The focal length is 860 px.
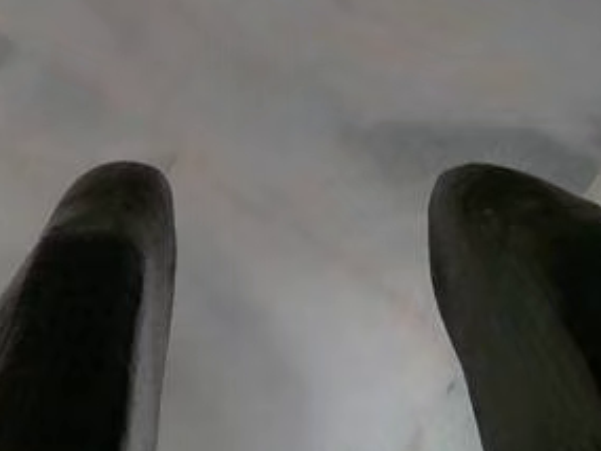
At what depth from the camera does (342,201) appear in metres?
0.69

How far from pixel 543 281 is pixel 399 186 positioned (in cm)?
62.8

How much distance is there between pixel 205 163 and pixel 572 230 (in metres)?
0.63

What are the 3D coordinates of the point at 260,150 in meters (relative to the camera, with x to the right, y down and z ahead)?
(-0.034, -0.062, 0.702)

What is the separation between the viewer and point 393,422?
66.6cm

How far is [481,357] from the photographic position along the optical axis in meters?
0.09

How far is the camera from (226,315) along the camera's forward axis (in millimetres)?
676

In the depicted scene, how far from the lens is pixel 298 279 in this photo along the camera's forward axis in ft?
2.24

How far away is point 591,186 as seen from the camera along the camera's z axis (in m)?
0.71

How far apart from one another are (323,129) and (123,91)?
174mm

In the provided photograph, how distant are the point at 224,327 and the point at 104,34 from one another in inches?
10.88

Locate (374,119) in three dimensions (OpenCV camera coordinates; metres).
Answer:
(0.059, -0.088, 0.712)

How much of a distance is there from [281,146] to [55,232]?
0.63m

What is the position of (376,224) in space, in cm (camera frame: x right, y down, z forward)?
(5.8, -0.2, 69.2)

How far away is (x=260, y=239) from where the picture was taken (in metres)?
0.69

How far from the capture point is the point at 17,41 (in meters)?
0.73

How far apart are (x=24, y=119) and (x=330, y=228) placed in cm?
27.7

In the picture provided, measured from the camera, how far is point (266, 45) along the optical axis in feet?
2.37
